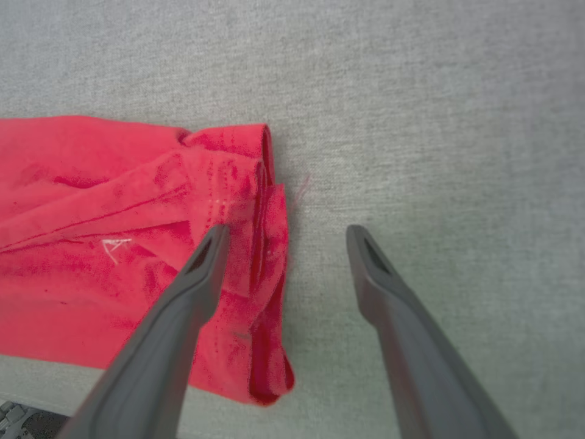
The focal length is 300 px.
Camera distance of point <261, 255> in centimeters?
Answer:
The depth of point <261, 255> is 11.8 centimetres.
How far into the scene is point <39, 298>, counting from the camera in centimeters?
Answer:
From where the picture was taken, point <39, 298> is about 14.6 centimetres away.
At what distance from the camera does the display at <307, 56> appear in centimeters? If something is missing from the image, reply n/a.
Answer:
n/a
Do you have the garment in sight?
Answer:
yes
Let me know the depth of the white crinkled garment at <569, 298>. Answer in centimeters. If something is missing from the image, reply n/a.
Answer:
n/a
